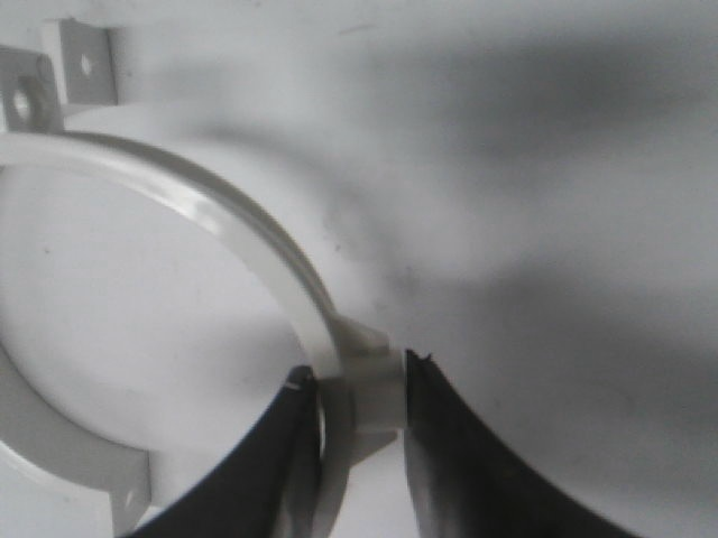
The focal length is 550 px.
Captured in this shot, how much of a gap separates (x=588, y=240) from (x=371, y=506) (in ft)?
0.345

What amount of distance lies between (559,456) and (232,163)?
12.9cm

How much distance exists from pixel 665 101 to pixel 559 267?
4.9cm

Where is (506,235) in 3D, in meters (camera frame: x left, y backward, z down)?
(-0.042, -0.153, -0.006)

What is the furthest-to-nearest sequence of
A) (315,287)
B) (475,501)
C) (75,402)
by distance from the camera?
1. (75,402)
2. (315,287)
3. (475,501)

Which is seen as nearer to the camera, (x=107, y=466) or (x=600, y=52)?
(x=600, y=52)

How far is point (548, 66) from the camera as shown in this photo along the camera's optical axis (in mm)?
143

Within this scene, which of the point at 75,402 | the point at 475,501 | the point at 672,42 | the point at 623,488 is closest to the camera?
the point at 475,501

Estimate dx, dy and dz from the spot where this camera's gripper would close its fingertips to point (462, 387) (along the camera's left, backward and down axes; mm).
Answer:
(-29, -48, 7)

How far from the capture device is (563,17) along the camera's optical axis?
0.141 metres

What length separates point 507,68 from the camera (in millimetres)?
145

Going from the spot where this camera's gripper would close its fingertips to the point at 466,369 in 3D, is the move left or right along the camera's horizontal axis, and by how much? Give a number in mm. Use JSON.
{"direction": "right", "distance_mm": 30}

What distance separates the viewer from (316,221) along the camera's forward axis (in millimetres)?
161

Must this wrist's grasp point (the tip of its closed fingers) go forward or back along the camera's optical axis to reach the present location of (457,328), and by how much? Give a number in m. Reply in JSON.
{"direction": "forward", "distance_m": 0.044}

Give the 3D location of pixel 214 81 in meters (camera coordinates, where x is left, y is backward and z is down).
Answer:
(0.040, -0.158, -0.050)

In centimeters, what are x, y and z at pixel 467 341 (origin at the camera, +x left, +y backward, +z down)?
(-3.3, -16.1, 2.5)

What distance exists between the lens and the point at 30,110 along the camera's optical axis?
0.125 m

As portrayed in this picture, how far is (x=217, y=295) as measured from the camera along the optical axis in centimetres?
17.1

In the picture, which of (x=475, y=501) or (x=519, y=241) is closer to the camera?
(x=475, y=501)

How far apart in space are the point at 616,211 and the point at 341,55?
0.278 ft

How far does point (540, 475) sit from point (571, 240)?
0.298 feet

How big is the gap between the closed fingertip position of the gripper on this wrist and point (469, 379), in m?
0.056

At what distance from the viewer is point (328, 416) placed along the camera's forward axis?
0.111 metres

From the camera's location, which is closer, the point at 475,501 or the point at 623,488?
the point at 475,501

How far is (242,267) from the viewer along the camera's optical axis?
0.168 metres

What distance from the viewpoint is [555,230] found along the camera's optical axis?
151mm

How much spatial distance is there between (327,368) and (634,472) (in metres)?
0.107
